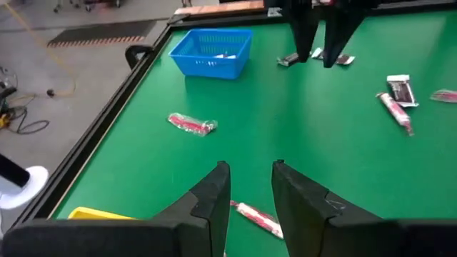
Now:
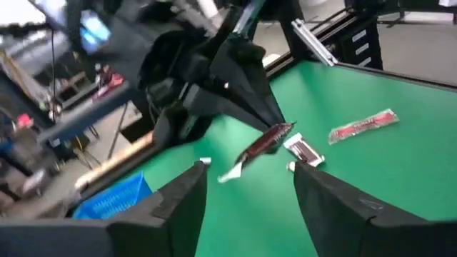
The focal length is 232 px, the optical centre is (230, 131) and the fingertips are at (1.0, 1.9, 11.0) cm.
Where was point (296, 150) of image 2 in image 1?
[396, 86]
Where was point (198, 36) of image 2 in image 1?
out of view
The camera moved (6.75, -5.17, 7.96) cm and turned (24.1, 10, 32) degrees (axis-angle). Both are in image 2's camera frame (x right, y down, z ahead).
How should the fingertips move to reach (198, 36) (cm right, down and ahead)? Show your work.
Match in image 1: out of view, so can't triangulate
Estimated depth ~ 18.0 cm
Right of the camera = (x - centre x) * depth / focal length = (198 - 230) * 18.0 / 232 = -2.5 cm
Down from the camera = (y - centre y) * depth / focal length = (36 - 131) * 18.0 / 232 = -7.4 cm
From the fingertips = (right, down, depth) - fingertips = (-2.5, -7.4, 18.0) - (1.0, 1.9, 11.0) = (-3.5, -9.3, 7.0) cm
Between the fingers? no
